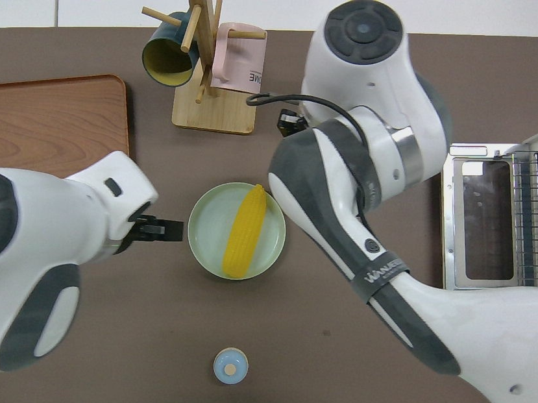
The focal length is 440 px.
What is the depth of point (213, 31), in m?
0.646
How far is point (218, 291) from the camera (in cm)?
84.4
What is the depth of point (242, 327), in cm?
84.1
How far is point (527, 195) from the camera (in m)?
0.820
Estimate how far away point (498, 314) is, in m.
0.354
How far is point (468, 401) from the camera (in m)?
0.825
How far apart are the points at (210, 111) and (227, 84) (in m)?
0.180
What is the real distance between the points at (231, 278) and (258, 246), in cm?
8.1
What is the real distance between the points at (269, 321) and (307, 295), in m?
0.089
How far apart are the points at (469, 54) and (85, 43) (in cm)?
76.2
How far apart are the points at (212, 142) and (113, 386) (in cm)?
49.9
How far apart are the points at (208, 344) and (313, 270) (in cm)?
24.3
